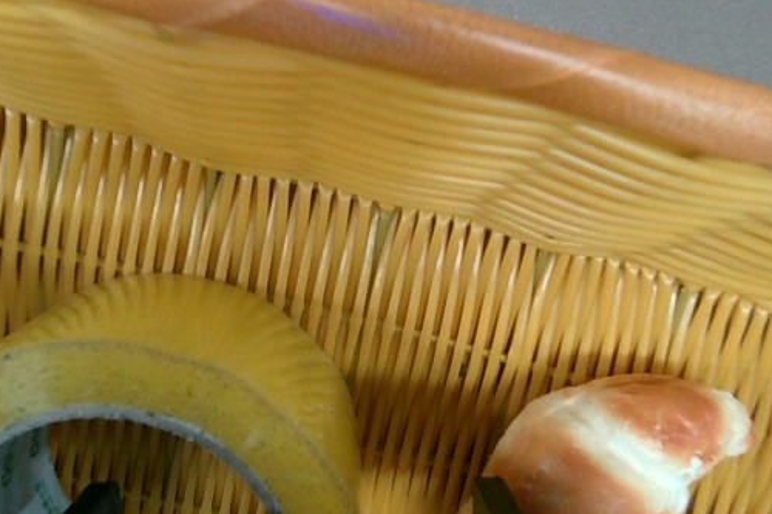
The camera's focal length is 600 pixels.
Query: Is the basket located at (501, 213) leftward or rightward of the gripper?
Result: right
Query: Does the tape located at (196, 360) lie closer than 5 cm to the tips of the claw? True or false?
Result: false
